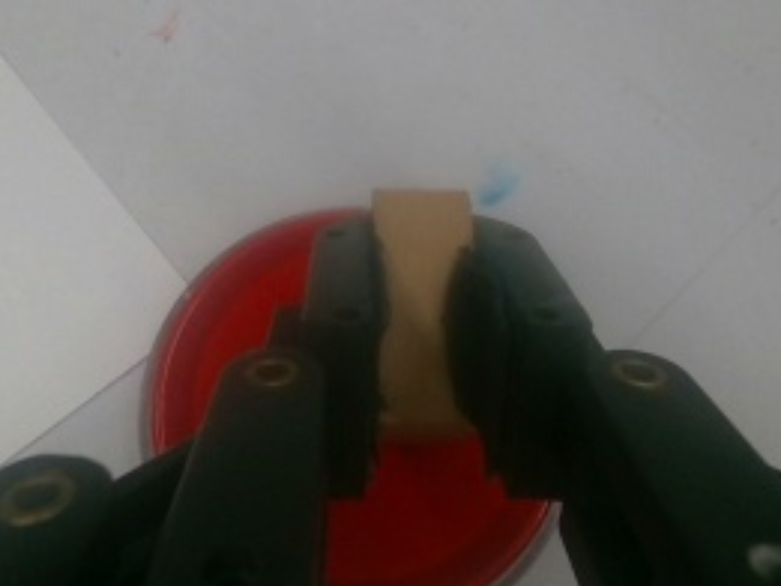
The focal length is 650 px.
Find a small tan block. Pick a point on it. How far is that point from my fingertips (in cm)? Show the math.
Where the fingertips would meet: at (417, 303), depth ≈ 11.2 cm
Small tan block: at (420, 306), depth ≈ 9.7 cm
Ahead = object depth - fingertip depth = 9.7 - 11.2 = -1.5 cm
Right of the fingertips ≈ -0.1 cm
Down from the fingertips ≈ -0.1 cm
Distance = √(ahead² + right² + down²) = √((-1.5)² + (-0.1)² + (-0.1)²) = 1.5 cm
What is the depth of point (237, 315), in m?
0.125
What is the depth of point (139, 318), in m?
0.137
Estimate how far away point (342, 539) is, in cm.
10.9
